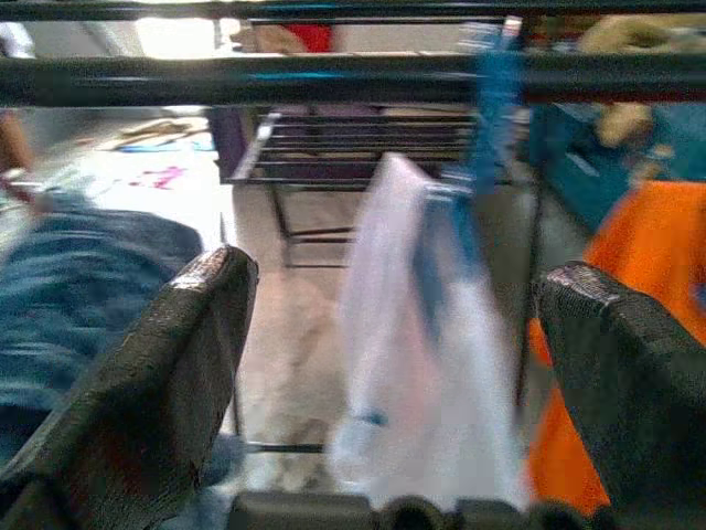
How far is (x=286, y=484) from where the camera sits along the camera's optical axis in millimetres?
890

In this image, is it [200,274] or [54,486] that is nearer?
[54,486]

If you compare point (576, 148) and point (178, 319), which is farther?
point (576, 148)

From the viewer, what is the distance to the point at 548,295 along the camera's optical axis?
0.10 meters

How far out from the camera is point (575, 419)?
89mm

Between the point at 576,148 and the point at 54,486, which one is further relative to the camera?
the point at 576,148

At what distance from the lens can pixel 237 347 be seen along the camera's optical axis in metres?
0.09

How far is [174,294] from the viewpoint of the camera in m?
0.07

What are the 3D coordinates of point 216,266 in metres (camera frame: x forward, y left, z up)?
(0.085, 0.025, -0.002)

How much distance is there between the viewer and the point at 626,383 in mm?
71

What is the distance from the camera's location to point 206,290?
76mm

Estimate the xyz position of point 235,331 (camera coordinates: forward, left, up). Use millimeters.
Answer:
(88, 23, -14)

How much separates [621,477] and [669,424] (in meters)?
0.01

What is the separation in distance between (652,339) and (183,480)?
2.98 inches

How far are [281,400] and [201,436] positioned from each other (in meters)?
1.05

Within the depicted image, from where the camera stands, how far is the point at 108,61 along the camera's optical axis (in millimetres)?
185

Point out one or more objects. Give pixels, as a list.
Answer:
- white garment (425, 364)
- bar (331, 81)
